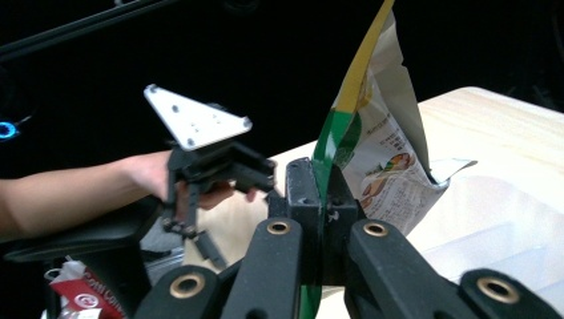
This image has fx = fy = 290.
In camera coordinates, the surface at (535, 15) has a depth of 105.7 centimeters.
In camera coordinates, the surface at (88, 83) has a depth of 101.4 centimeters.
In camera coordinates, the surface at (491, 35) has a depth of 110.2 centimeters.
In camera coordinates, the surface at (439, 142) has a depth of 46.0 centimeters.
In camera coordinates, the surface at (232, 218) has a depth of 45.1 centimeters.
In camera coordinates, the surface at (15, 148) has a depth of 108.7 centimeters.
